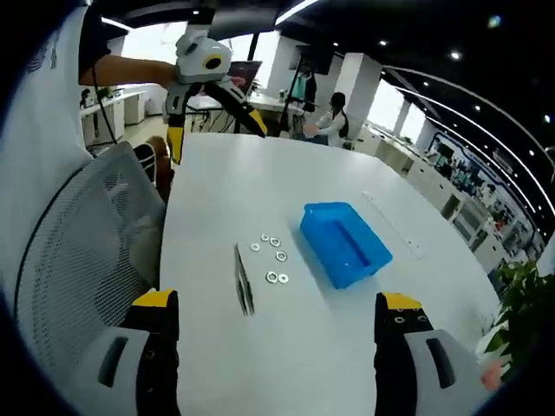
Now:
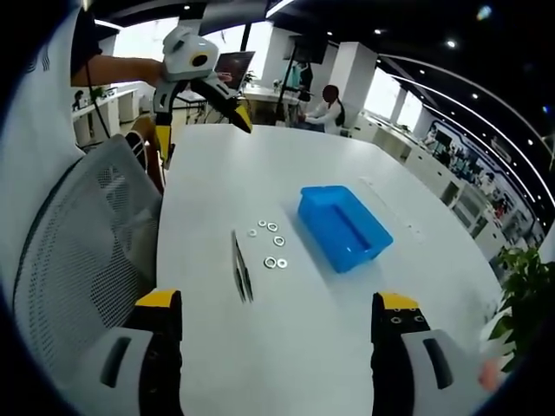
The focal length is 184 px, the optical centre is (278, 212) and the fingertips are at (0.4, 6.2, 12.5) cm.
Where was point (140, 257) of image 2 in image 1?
[142, 263]
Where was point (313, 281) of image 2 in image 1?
[312, 296]
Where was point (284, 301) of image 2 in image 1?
[284, 315]
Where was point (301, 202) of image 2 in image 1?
[304, 218]
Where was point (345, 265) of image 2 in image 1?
[344, 281]
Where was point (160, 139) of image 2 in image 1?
[173, 141]
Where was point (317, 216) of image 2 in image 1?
[319, 232]
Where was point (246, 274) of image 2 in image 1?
[249, 288]
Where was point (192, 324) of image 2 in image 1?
[193, 334]
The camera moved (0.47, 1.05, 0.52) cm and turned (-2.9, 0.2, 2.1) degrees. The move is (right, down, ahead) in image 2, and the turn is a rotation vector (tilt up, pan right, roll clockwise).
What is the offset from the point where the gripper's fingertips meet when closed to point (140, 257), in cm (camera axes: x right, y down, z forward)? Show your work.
Match in image 1: (142, 263)
Lens distortion: too large to triangulate
Depth by eye: about 22.3 cm
Right of the camera: about -21.8 cm
Down from the camera: about 7.2 cm
From the fingertips = (right, down, depth) - fingertips = (-21.8, 7.2, 22.3) - (0.4, 6.2, 12.5) = (-22.2, 1.0, 9.8) cm
Would closing now pinch that exact spot? no
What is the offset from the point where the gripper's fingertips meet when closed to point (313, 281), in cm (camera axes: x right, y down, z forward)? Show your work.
Match in image 1: (312, 296)
Lens distortion: small
With the camera's turn undone = (312, 296) rotated by (2.9, -0.2, -2.1) degrees = (313, 284)
Shift in y = 284 - 281 = 3 px, too small to triangulate
Depth by eye: about 26.1 cm
Right of the camera: about 5.2 cm
Down from the camera: about 10.5 cm
From the fingertips = (right, down, depth) - fingertips = (5.2, 10.5, 26.1) - (0.4, 6.2, 12.5) = (4.8, 4.3, 13.6) cm
Would closing now pinch that exact spot? no
